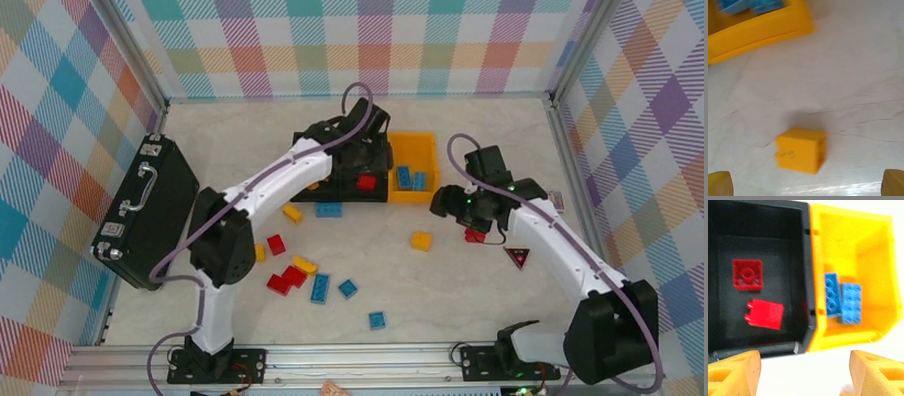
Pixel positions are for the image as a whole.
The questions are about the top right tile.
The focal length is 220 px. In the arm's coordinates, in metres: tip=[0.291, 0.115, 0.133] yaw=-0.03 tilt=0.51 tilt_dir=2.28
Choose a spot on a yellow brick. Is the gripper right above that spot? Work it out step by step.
Yellow brick: pixel (800, 150)
Spot straight below the gripper: (850, 126)
Error right in the image ≈ -0.039 m
Error up in the image ≈ -0.018 m
Image right, in the arm's axes = (cos(yaw), sin(yaw)) = (cos(-0.03), sin(-0.03)) = (1.000, -0.030)
Image up, in the arm's axes = (-sin(yaw), cos(yaw)) = (0.030, 1.000)
Move = error right · image right + error up · image up = -0.039 · (1.000, -0.030) + (-0.018) · (0.030, 1.000) = (-0.040, -0.017) m
New position = tip + move = (0.291, 0.115) + (-0.040, -0.017) = (0.251, 0.098) m
Length of the move = √((-0.040)² + (-0.017)²) = 0.043 m
Lined up (within 0.02 m)? 0.043 ≥ 0.02, so no
